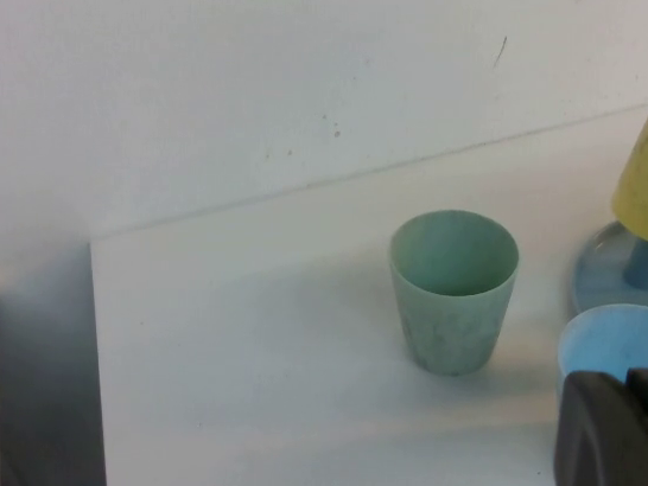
In terms of distance from the camera, does the light blue cup at (636,352) exceed the point at (221,408)?
No
From this vantage point, how far off is the point at (198,130)?
Around 587 mm
Find the real distance, not the image one, between the light blue cup at (636,352) and the point at (198,130).
Around 367 mm
